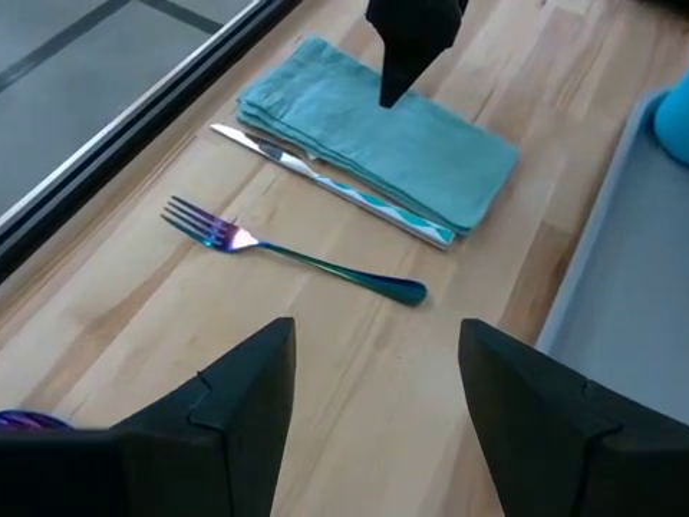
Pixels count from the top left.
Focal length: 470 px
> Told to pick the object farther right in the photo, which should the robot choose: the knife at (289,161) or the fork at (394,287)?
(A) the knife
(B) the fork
(B)
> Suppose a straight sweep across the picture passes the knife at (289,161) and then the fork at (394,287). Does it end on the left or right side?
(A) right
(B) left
(A)
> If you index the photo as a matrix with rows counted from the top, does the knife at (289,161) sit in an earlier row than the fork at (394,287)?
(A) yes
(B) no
(A)
